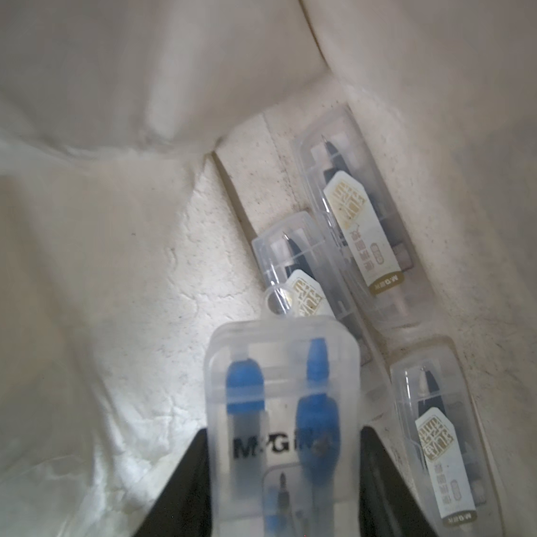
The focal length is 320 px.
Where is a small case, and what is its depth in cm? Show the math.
Location: (446, 455)
Edge pixels: (410, 466), (483, 448)
Span in the image = √((483 - 410)² + (466 - 448)²) = 75 px
Real span ≈ 4.5 cm
Distance = focal length · real span / span in the image = 320 · 4.5 / 75 = 19.2 cm
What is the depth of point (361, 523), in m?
0.071
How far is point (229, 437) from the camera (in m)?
0.073
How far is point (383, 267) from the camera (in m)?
0.182
